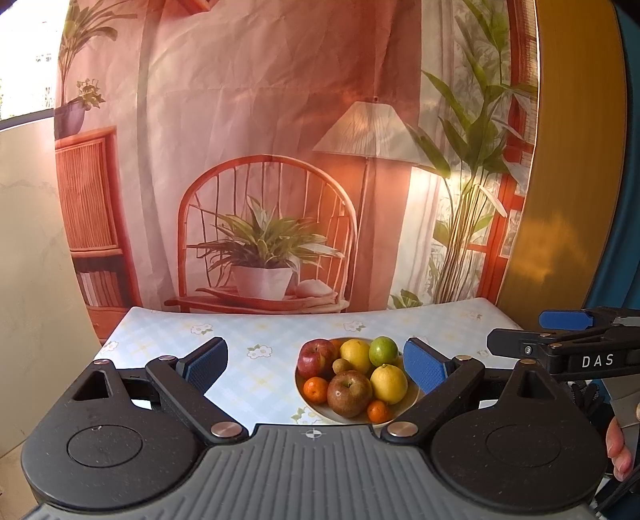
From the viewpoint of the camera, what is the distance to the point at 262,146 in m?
0.561

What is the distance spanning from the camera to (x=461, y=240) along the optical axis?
726mm

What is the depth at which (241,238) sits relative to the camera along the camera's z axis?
2.123 feet

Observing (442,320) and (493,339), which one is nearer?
(493,339)

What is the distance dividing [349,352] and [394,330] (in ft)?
0.616

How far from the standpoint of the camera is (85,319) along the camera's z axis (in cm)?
71.7

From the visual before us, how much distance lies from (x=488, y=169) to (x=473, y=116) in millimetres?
145

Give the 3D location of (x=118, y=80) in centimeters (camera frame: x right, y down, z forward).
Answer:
(-41.5, -40.3, 43.5)

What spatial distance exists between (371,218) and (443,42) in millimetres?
466

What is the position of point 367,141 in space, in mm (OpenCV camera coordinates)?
(112, -272, 583)

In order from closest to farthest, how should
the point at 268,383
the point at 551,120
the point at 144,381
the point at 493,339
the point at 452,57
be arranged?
the point at 144,381
the point at 493,339
the point at 268,383
the point at 452,57
the point at 551,120

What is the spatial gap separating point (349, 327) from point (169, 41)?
714mm

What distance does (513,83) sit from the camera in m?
0.530

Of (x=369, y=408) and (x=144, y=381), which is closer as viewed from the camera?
(x=144, y=381)

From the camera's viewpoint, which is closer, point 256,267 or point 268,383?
point 268,383

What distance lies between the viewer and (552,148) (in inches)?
22.88

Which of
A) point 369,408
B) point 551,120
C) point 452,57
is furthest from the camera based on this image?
point 551,120

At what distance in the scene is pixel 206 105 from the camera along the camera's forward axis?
50.5 cm

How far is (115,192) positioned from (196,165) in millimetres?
207

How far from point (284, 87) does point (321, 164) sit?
0.181 m

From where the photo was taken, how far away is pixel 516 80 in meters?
0.525

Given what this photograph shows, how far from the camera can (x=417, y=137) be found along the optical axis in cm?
59.1

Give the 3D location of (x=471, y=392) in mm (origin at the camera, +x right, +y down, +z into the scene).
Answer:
(48, 38, 78)
